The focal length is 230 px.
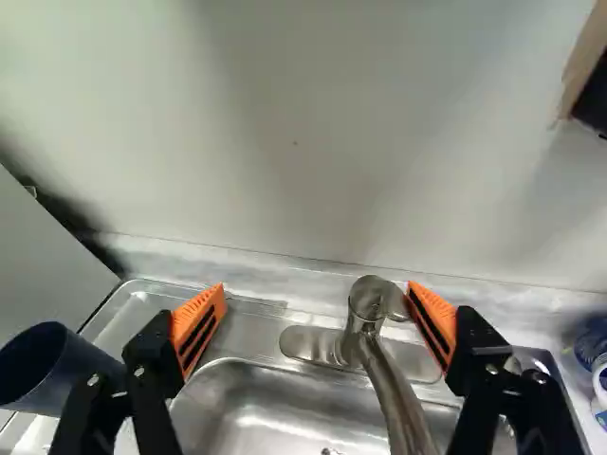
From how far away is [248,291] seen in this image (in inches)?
17.95

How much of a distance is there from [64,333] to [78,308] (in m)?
0.18

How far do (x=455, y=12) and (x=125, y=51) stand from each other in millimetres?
297

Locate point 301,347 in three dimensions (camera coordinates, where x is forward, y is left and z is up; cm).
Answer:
(37.9, 1.8, -18.6)

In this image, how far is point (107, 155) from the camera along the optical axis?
320 millimetres

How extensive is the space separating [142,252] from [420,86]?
1.707 ft

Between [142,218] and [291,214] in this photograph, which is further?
[142,218]

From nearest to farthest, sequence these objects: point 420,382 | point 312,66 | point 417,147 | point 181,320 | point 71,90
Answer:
point 181,320 → point 312,66 → point 417,147 → point 71,90 → point 420,382

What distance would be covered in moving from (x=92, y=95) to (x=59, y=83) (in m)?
0.04

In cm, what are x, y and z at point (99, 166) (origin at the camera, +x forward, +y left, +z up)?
(33.8, 32.2, 10.6)

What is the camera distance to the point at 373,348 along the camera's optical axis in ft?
0.78

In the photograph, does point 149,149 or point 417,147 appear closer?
point 417,147

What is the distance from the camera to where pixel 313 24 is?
7.10 inches

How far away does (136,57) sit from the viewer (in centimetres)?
22.1

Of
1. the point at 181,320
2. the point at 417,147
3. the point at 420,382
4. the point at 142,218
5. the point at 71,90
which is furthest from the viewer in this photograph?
the point at 142,218

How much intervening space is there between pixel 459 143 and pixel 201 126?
0.28 meters

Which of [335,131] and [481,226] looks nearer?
[335,131]

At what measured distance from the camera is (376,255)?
361mm

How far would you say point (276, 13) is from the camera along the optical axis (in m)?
0.18

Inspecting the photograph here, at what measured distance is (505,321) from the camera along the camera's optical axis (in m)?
0.36

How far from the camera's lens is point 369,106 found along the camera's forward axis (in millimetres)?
214

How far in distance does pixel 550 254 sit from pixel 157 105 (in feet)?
1.71

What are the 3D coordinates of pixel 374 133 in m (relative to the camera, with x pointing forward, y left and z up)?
(0.231, -0.063, 0.105)
